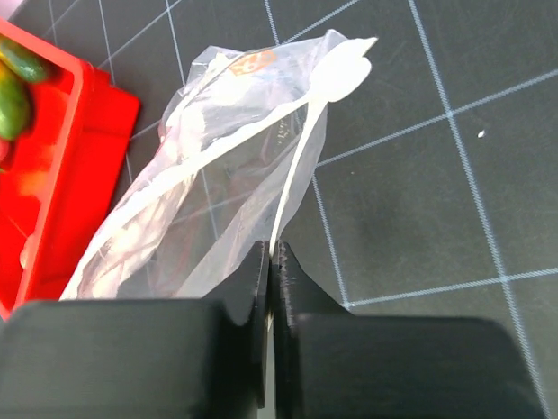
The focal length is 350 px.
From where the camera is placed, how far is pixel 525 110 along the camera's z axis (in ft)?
0.682

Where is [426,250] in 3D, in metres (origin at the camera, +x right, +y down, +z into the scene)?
(0.098, 0.027, 0.235)

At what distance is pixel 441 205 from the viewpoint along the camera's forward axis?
0.757 ft

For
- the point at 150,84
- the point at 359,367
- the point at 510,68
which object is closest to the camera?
the point at 359,367

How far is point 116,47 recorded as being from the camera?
0.409 meters

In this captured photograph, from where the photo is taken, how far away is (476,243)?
0.220 metres

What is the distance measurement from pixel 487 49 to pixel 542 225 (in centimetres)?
11.3

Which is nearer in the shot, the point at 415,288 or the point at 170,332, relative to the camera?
the point at 170,332

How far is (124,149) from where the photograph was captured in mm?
387

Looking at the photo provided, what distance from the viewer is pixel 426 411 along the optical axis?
0.028 m

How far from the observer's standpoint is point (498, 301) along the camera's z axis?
0.700ft

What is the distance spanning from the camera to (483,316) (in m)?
0.217

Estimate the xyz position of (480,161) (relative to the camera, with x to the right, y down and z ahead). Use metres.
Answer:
(0.126, -0.030, 0.219)

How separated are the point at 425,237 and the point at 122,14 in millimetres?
408

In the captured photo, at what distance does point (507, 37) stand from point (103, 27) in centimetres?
42.7

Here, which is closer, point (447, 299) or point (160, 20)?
point (447, 299)

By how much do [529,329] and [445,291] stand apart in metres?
0.049

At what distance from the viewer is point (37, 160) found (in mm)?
495

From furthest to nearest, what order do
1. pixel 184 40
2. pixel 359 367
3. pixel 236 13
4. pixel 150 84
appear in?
1. pixel 150 84
2. pixel 184 40
3. pixel 236 13
4. pixel 359 367

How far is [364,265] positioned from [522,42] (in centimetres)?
17.0

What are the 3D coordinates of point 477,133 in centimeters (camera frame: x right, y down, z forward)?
(12.5, -4.7, 22.0)

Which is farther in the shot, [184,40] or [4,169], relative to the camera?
[4,169]

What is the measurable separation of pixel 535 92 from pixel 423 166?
74 millimetres
